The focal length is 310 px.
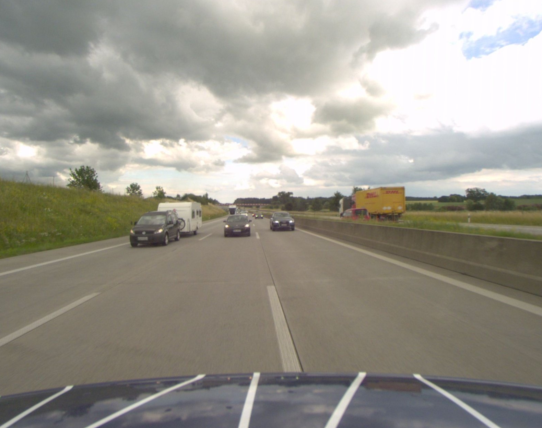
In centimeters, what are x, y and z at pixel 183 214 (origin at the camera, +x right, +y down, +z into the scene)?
(-598, 4, 2093)

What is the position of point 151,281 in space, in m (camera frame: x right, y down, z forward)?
(-3.01, 1.70, 7.70)

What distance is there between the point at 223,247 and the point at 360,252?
21.2 feet

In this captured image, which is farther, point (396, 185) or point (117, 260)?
point (396, 185)

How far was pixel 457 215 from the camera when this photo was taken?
43736 mm

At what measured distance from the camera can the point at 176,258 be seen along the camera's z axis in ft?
38.5

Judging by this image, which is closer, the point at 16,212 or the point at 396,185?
the point at 16,212

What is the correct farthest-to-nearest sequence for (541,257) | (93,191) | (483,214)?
(93,191), (483,214), (541,257)

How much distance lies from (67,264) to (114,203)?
116 feet

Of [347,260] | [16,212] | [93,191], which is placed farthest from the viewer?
[93,191]

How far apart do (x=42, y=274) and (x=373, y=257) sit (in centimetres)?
1050

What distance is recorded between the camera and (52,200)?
94.3 ft

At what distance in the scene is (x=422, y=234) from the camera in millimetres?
9248

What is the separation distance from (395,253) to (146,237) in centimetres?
1088

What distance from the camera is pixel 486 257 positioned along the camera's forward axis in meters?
6.71

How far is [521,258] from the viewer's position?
5844 mm

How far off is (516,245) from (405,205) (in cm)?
2498

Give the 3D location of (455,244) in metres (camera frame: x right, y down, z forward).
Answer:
(4.42, 0.74, 7.70)

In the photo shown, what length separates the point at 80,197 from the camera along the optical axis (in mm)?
36899

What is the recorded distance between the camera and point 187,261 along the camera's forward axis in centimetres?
1083

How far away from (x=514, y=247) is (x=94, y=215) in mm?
33740

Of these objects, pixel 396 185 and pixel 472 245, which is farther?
pixel 396 185

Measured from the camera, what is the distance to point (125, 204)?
155ft
